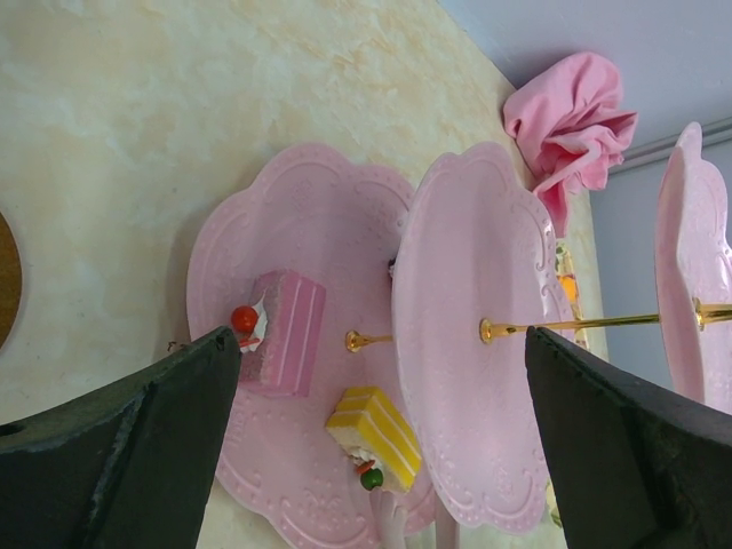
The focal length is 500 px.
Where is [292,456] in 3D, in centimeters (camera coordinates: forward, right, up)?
(28.2, -4.2, -10.4)

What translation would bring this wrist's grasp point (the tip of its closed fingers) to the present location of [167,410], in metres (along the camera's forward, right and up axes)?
(-0.048, -0.045, -0.008)

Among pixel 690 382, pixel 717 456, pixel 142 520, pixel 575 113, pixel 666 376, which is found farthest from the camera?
pixel 666 376

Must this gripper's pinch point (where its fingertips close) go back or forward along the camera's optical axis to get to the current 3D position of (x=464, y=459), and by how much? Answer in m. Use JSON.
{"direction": "forward", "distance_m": 0.087}

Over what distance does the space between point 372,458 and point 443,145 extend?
310mm

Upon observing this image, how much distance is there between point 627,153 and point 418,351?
815mm

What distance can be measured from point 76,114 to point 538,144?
1.732 feet

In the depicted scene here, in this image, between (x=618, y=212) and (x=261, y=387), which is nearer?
(x=261, y=387)

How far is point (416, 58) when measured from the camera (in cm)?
48.2

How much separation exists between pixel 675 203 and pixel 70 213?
0.244m

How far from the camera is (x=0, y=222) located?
0.195 m

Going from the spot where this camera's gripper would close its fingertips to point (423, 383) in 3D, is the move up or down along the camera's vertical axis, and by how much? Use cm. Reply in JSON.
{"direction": "down", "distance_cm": 2.8}

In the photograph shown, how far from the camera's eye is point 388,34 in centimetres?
45.2

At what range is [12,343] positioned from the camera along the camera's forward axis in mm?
199

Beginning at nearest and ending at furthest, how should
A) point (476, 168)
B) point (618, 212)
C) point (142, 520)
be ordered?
point (142, 520)
point (476, 168)
point (618, 212)

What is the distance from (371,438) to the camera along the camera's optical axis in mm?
296

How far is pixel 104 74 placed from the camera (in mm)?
249

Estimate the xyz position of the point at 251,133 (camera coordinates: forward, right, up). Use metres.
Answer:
(0.311, -0.072, 0.088)

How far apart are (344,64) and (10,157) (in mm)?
255

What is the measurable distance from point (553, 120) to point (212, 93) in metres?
0.462

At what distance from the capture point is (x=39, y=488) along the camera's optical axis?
0.210ft

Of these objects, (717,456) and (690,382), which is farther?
(690,382)

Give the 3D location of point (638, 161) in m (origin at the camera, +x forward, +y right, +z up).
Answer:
(0.848, 0.479, 0.198)

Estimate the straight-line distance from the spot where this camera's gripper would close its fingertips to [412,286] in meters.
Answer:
0.069

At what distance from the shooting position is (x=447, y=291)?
0.247m

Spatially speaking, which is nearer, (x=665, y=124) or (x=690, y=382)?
(x=690, y=382)

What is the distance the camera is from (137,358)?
0.770 feet
